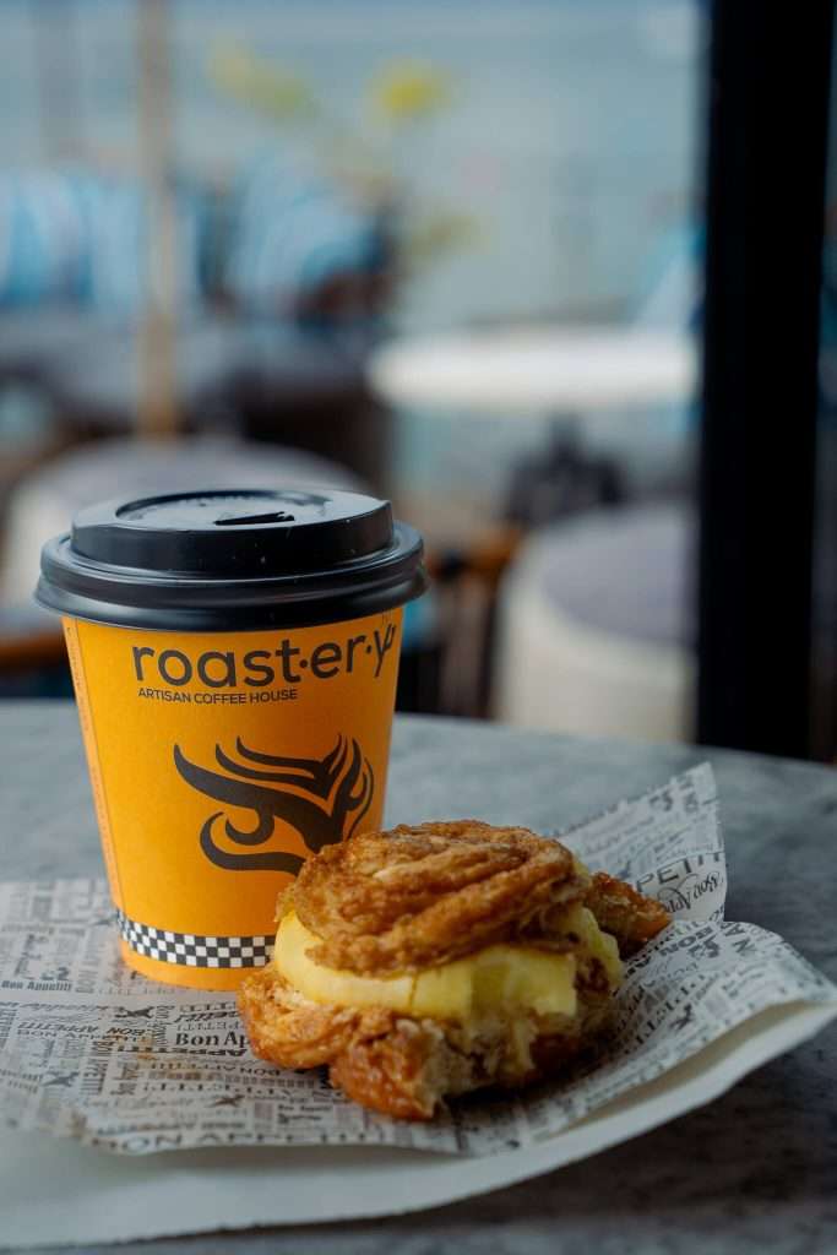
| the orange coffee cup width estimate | 7.8cm |
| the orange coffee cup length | 12.0cm |
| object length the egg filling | 7.1cm |
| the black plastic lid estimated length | 8.9cm |
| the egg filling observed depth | 46.8cm |
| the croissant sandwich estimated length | 9.3cm |
